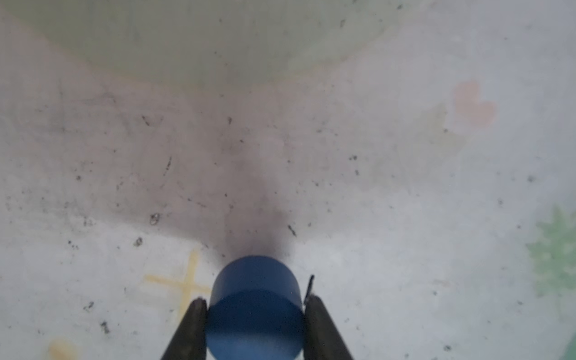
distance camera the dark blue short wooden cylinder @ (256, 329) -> 9.4 centimetres
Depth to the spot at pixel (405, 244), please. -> 12.3 centimetres
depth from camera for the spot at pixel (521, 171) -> 11.6 centimetres
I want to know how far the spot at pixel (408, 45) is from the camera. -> 9.8 centimetres
